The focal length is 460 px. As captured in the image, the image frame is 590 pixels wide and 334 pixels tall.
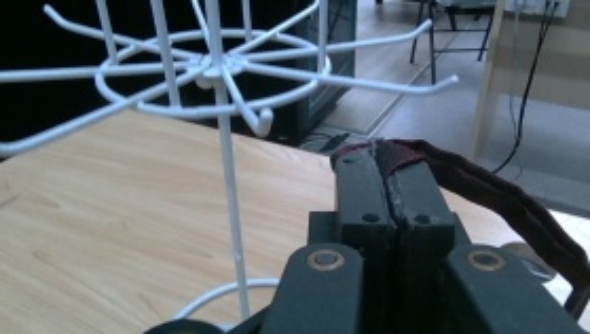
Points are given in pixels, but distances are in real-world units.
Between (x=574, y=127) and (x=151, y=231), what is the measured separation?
223.2 cm

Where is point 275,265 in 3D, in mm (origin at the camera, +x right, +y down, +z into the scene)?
(-14, 79, 372)

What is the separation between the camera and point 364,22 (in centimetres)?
358.0

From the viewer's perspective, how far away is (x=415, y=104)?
2369 millimetres

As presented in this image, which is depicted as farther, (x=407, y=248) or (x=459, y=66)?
(x=459, y=66)

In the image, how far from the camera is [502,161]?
187.2cm

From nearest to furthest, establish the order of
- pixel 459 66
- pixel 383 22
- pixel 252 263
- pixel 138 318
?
pixel 138 318 < pixel 252 263 < pixel 459 66 < pixel 383 22

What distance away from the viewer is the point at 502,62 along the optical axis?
4.740 feet

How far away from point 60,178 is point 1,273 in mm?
139

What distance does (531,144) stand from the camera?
1.993 metres

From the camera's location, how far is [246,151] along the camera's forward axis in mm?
529

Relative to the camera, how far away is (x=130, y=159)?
1.741 ft

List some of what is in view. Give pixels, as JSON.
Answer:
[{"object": "strap", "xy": [517, 214]}]

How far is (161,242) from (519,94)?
1.405 m

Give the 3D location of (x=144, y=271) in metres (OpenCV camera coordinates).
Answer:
(-0.118, 0.083, 0.379)

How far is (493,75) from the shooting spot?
1482 mm

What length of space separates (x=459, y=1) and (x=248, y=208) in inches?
93.39

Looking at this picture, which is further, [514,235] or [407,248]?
[514,235]
